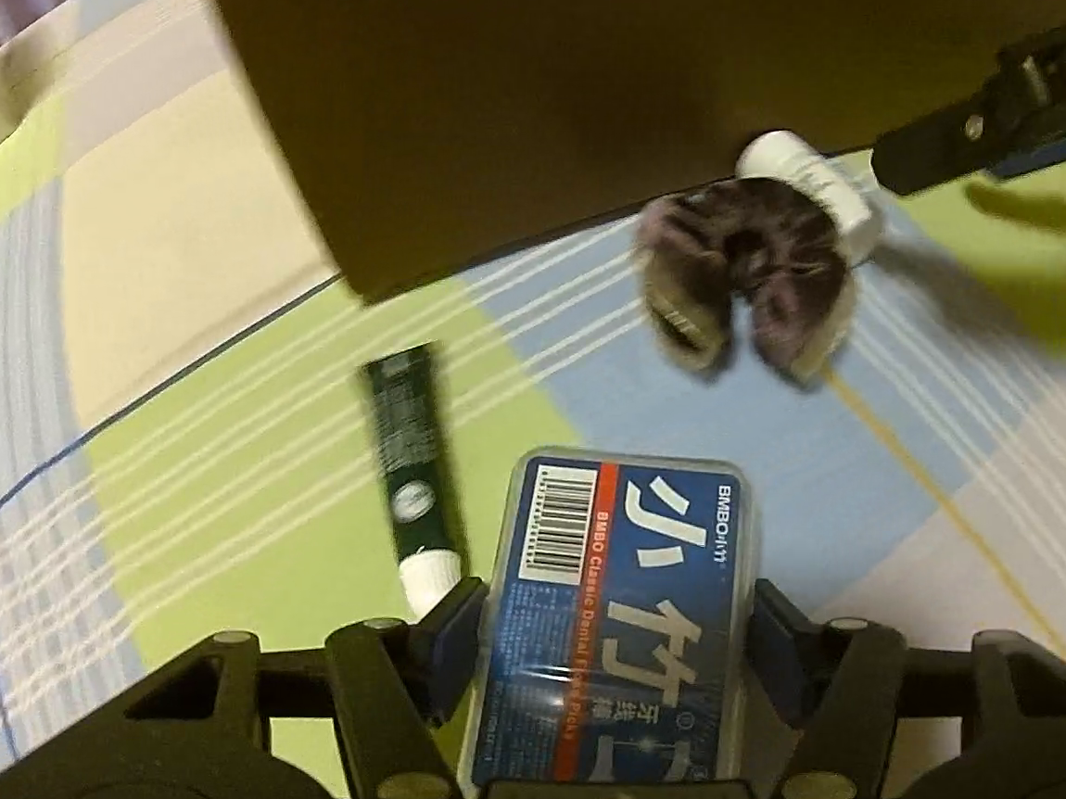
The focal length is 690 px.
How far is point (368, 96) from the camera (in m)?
0.146
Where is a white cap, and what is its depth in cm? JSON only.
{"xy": [426, 572], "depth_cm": 16.0}
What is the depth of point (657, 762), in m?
0.121
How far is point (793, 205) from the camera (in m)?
0.186
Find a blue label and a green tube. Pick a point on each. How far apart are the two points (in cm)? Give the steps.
Blue label: pixel (612, 635), depth ≈ 13.0 cm
Green tube: pixel (400, 380), depth ≈ 19.1 cm
Offset across the image ≈ 8.1 cm
Depth offset = 19.1 − 13.0 = 6.1 cm
Total distance = √(offset across the image² + depth offset²) = √(8.1² + 6.1²) = 10.1 cm
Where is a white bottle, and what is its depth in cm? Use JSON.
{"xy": [781, 158], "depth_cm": 20.7}
